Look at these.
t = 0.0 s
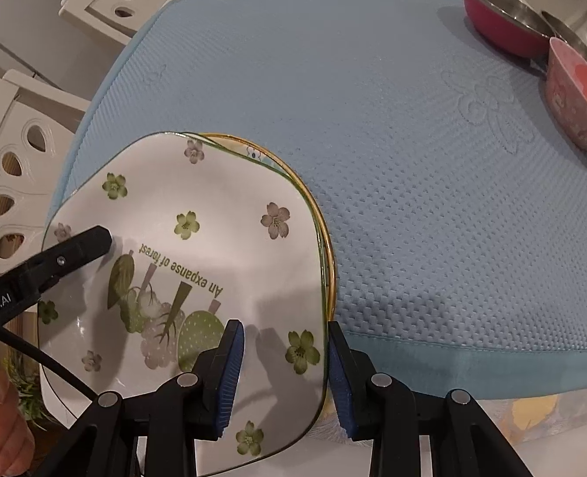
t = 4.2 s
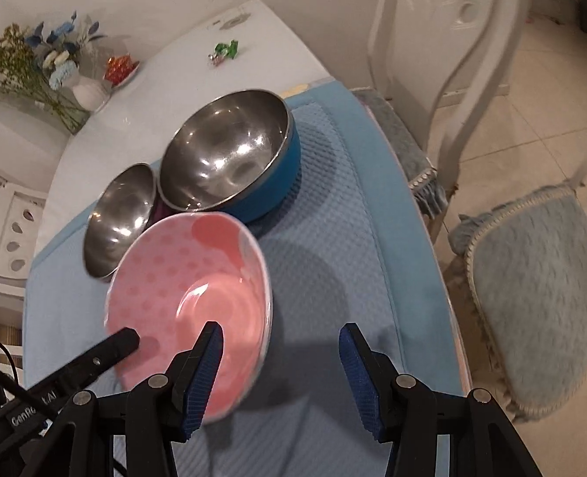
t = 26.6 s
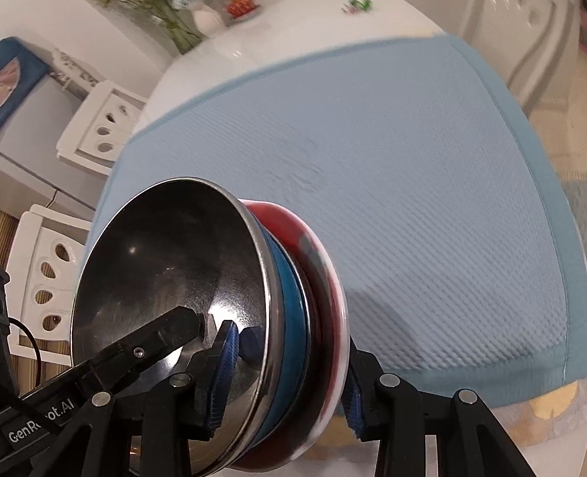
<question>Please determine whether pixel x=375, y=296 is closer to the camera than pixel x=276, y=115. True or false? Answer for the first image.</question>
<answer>true</answer>
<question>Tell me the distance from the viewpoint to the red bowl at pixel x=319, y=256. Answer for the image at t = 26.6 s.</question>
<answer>101 millimeters</answer>
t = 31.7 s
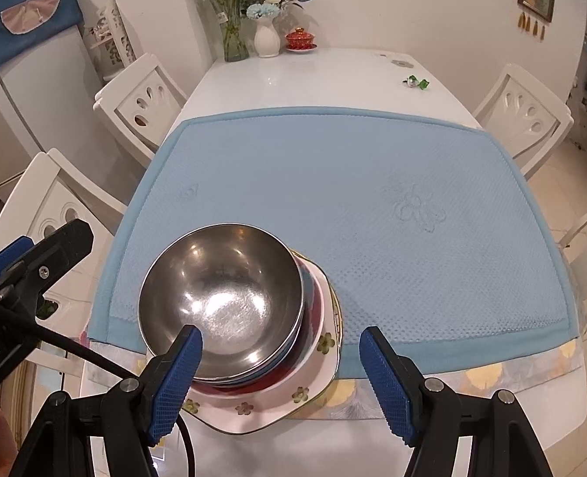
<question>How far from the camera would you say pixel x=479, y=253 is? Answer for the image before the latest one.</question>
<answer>185 millimeters</answer>
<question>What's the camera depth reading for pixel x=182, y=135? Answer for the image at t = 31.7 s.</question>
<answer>509 millimeters</answer>
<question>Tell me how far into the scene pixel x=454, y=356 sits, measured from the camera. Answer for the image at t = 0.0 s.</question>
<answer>129 millimeters</answer>
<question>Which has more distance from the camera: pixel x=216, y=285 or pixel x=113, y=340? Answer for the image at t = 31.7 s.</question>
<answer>pixel x=113, y=340</answer>
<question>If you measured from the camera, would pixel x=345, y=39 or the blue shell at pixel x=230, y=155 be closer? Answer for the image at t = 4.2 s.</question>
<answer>the blue shell at pixel x=230, y=155</answer>
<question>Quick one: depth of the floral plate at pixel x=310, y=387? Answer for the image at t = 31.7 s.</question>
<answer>203 millimeters</answer>
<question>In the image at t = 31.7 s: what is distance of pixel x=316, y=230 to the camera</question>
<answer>349 millimeters</answer>
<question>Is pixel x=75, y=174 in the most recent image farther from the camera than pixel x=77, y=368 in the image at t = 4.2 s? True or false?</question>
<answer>true</answer>
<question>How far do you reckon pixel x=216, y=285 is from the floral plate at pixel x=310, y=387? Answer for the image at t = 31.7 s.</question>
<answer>117 millimeters</answer>
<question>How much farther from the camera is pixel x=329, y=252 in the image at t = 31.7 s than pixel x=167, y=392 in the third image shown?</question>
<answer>265 millimeters</answer>
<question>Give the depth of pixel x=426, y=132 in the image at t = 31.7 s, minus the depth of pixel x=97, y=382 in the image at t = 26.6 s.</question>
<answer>403 millimeters</answer>
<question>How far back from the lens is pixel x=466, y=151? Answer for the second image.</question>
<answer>937 millimeters</answer>
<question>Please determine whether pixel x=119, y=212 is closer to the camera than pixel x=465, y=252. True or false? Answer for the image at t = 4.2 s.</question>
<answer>true</answer>
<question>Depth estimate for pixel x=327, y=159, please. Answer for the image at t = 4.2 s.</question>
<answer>226 millimeters</answer>
